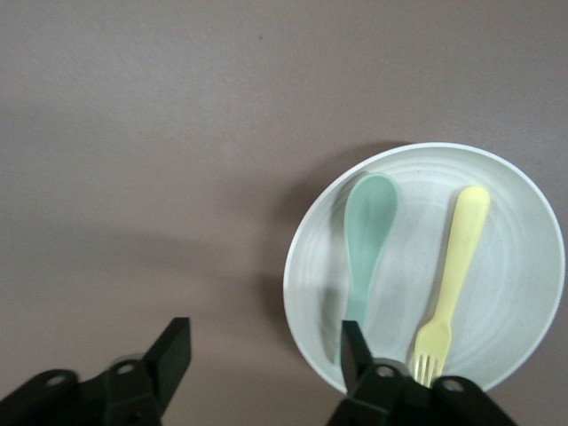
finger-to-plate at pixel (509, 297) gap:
9 in
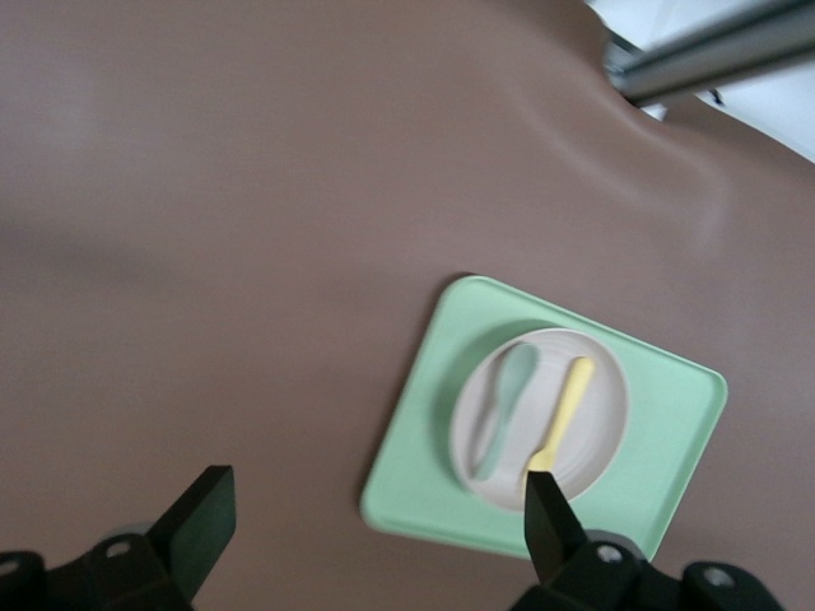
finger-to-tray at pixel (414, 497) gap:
14 in
